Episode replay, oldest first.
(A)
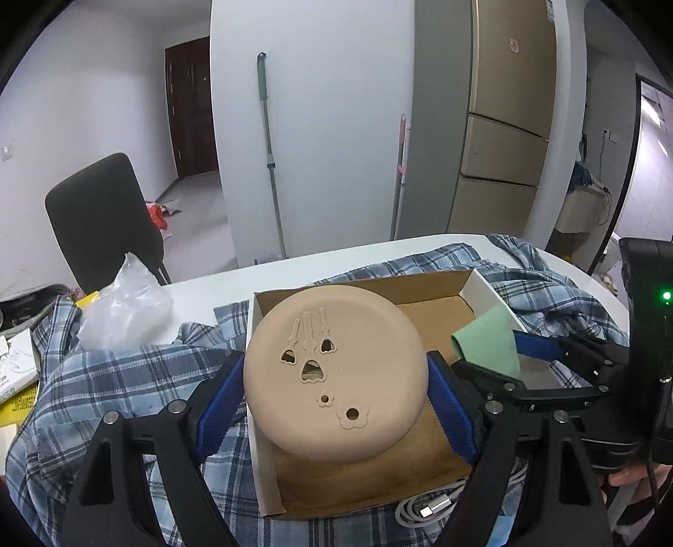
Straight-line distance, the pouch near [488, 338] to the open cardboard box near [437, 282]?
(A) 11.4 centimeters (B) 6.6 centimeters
A
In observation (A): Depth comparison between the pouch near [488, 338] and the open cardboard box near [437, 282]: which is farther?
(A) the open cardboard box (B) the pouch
A
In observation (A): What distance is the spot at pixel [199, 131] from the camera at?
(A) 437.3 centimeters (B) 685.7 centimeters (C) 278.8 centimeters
C
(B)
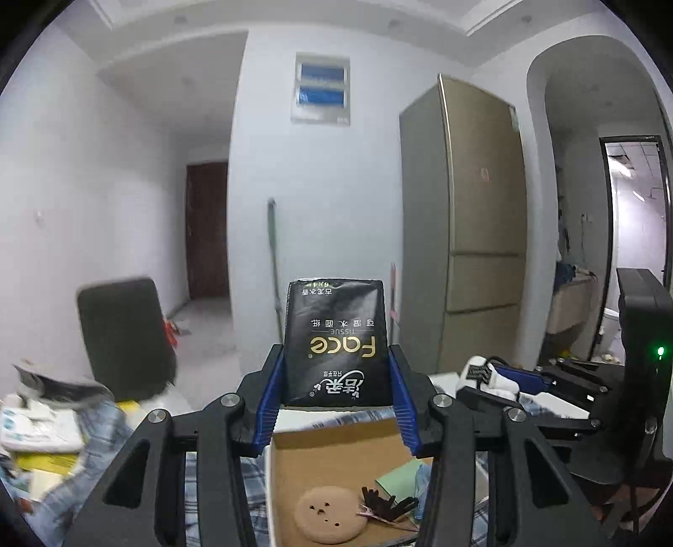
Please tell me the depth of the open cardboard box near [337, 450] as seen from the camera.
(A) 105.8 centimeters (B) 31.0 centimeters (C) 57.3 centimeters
B
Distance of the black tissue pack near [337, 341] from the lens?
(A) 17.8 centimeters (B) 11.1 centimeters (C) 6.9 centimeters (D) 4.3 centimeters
B
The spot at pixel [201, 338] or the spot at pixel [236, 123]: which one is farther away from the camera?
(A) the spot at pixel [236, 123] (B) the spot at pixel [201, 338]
B
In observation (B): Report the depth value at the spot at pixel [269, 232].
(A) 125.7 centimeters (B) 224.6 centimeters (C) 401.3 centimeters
A
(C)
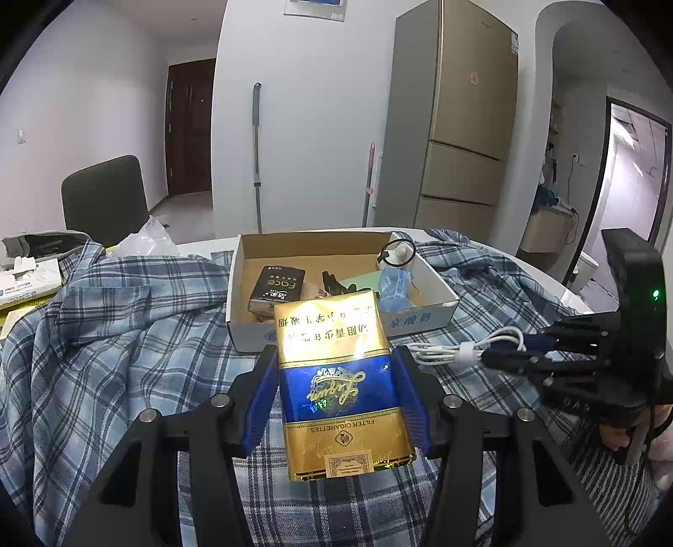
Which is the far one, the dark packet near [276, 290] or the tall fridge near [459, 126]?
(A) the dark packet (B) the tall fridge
B
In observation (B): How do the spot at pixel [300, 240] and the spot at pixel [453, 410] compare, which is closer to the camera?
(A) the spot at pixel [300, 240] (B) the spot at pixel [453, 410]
B
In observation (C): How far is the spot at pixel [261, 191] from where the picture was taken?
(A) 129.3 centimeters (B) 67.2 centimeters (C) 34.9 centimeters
A
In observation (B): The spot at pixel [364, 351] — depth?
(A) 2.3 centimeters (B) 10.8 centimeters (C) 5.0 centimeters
B
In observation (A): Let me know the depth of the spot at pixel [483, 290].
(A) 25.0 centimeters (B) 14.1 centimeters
A
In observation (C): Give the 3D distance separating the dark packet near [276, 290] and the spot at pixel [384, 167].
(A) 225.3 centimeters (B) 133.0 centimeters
B
